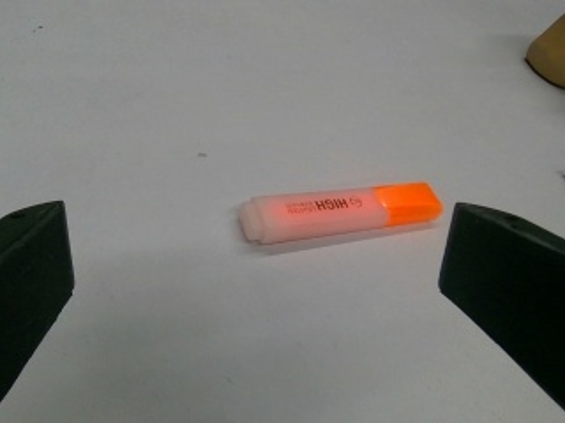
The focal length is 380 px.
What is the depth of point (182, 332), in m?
0.16
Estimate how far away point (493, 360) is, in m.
0.18
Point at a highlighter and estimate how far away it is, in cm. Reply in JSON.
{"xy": [343, 212], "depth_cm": 20.4}
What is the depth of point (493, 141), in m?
0.29
